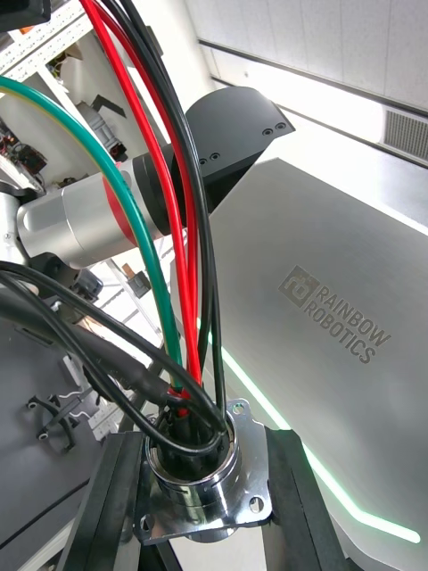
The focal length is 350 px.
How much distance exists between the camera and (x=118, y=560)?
0.236 feet

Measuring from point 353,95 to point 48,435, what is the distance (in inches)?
116.17

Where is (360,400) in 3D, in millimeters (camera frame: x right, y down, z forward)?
(63, 49, 147)

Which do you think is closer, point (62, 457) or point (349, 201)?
point (349, 201)

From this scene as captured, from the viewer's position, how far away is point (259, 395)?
0.579ft

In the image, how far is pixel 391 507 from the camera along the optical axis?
0.13 m

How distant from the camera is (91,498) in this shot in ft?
0.28

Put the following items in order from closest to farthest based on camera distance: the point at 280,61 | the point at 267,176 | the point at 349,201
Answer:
the point at 349,201 → the point at 267,176 → the point at 280,61

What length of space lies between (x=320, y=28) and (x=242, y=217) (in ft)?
8.58

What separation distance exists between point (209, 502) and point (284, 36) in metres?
3.03

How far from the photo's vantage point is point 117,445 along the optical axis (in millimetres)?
102

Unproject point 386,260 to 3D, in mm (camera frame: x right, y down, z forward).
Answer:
(79, -11, 158)

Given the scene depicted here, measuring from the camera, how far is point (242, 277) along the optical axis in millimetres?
208

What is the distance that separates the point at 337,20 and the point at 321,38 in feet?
0.59

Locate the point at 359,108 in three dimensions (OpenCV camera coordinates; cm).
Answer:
(102.5, -121.3, 239.0)

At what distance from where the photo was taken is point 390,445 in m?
0.14

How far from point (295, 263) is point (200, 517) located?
0.428ft

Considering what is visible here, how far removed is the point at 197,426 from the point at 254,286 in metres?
0.12

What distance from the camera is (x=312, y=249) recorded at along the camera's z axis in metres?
0.18

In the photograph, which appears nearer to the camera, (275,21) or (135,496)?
(135,496)

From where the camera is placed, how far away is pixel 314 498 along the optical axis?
8.5cm

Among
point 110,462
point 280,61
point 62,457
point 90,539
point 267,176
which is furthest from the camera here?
point 280,61

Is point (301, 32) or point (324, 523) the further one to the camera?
point (301, 32)
